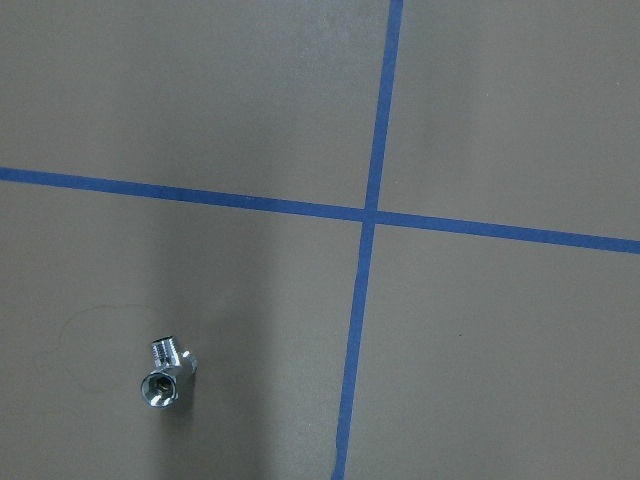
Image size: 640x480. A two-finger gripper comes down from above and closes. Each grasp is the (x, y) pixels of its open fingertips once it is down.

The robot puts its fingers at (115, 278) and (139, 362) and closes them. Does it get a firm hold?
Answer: No

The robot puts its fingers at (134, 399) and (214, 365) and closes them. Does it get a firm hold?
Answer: Yes

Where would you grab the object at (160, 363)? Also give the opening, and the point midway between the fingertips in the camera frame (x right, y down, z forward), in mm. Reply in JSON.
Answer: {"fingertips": [[137, 373], [198, 357]], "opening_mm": 46, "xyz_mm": [-109, 91, 331]}

